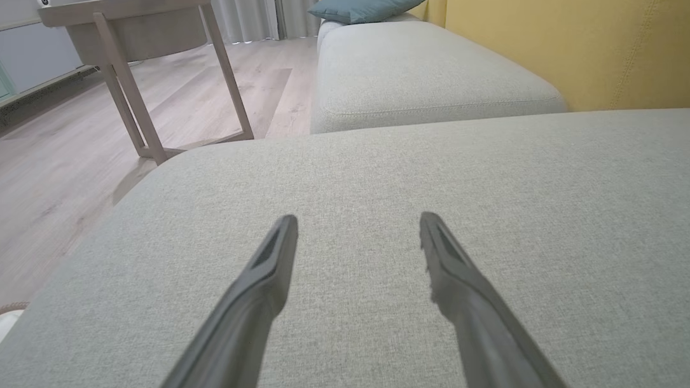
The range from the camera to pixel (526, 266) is 230 mm.
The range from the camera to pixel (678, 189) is 277 mm.
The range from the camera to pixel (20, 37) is 1774 mm.
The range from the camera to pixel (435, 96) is 644 mm.
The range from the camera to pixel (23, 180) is 1231 mm.
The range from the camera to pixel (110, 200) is 1059 mm.
